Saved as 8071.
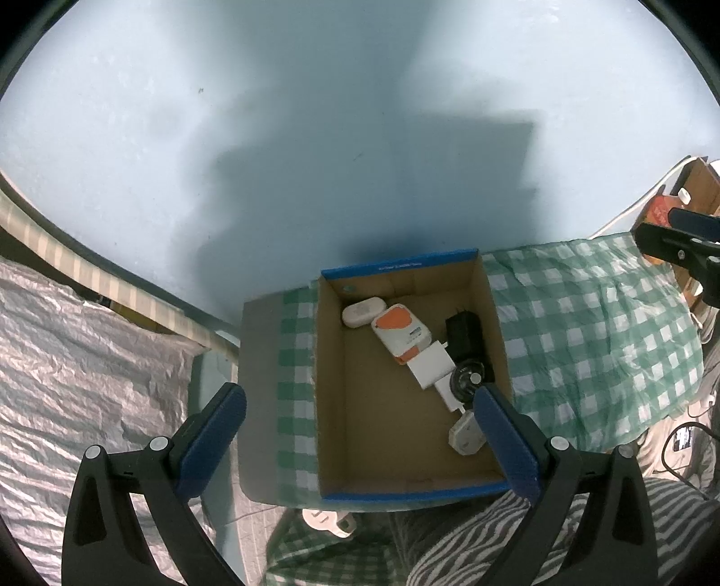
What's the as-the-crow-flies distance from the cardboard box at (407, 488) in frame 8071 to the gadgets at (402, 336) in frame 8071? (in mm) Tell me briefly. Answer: They're about 233 millimeters apart.
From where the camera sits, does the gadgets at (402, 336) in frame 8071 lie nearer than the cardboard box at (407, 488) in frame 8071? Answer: no
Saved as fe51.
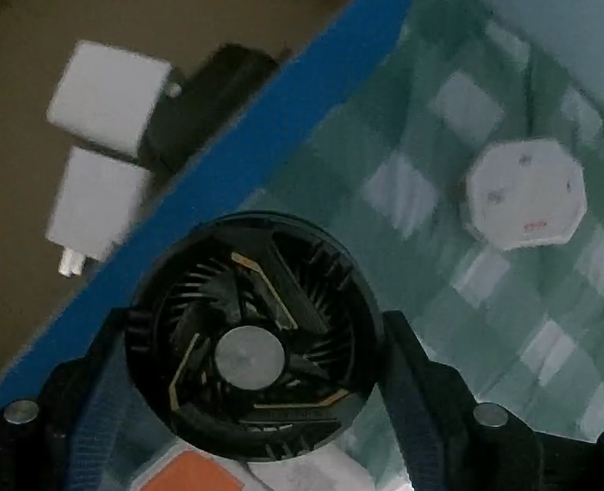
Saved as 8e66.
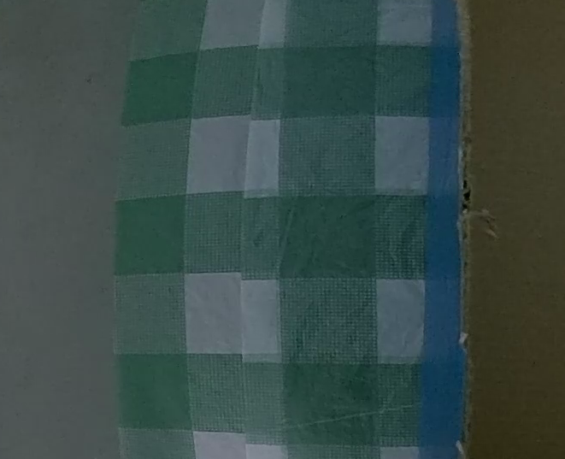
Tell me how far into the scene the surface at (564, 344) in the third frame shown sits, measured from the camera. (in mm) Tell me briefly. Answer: Looks like 169 millimeters.
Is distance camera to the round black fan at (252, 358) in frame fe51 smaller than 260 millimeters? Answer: yes
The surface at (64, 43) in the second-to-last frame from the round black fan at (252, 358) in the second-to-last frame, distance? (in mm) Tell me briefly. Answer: About 245 millimeters apart.
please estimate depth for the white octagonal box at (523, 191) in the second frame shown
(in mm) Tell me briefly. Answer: 225 millimeters from the camera.
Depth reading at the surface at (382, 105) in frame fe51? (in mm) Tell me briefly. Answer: I'd say 249 millimeters.
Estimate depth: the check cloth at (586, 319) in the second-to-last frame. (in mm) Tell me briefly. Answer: 244 millimeters from the camera.
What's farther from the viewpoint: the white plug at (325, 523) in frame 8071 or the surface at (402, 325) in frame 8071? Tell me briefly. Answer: That's the white plug at (325, 523) in frame 8071.
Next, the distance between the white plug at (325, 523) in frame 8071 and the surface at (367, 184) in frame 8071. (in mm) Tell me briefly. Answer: It's about 1011 millimeters.
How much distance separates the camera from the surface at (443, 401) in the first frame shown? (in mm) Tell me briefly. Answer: 417 millimeters from the camera.
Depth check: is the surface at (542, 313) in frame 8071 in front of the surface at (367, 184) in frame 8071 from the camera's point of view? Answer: no
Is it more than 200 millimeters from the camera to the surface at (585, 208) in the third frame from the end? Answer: yes
